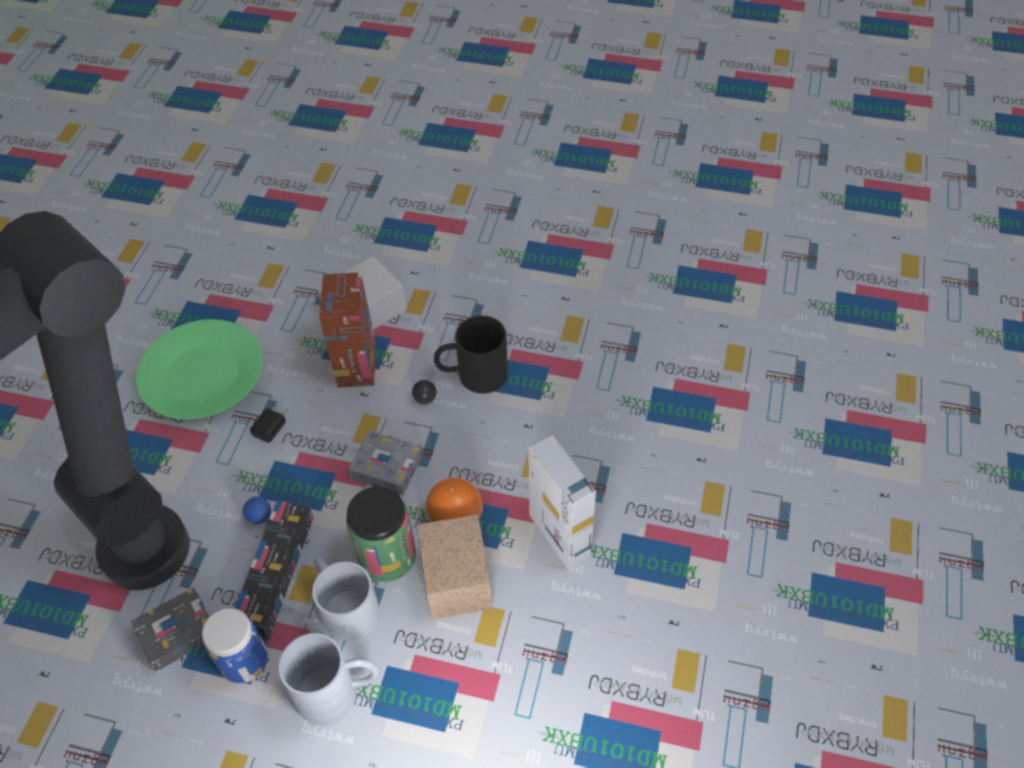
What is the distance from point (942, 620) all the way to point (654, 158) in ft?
3.19

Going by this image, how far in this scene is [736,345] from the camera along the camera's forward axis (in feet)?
5.48

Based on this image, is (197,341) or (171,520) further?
(197,341)

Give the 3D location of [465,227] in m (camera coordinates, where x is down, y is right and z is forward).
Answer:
(-0.278, -0.083, 1.844)

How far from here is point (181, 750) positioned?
1.31 meters

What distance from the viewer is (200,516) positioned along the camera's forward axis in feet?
4.95

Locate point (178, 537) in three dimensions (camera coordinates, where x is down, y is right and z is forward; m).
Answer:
(0.214, -0.466, 1.448)

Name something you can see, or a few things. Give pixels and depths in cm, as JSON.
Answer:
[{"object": "jar", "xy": [381, 533], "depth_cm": 133.5}, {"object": "box", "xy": [348, 329], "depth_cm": 152.5}]

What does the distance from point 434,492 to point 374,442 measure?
15.2cm

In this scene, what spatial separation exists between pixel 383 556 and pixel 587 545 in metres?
0.28

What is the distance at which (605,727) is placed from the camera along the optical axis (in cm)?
131.2

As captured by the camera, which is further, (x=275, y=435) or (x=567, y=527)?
(x=275, y=435)

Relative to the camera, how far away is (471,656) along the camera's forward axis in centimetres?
137.2

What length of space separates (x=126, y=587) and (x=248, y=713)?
259 mm

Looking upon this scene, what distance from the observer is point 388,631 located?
4.578ft

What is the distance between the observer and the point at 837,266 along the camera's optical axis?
176.8 centimetres

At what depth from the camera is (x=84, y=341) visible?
112.1 cm

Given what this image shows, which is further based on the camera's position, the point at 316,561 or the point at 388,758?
the point at 316,561
